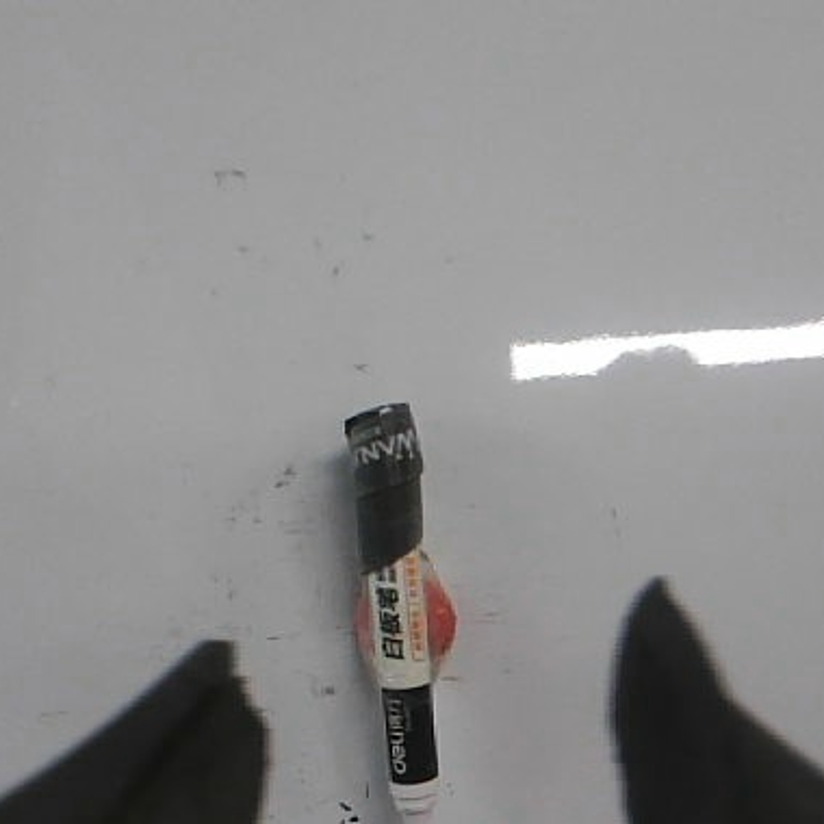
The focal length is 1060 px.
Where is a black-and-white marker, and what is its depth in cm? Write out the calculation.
Position in the image: (393, 627)
Endpoints: (362, 644), (427, 639)
Apparent size = √((427 − 362)² + (644 − 639)²) = 65 px
Actual size ≈ 2.0 cm
Distance from the camera = focal length × actual size / apparent size = 1060 × 2.0 / 65 = 32.6 cm
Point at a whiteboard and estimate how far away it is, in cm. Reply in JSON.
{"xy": [7, 326], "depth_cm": 32.9}
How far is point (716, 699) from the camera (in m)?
0.100
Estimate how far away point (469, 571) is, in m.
0.332
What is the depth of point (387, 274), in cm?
32.7
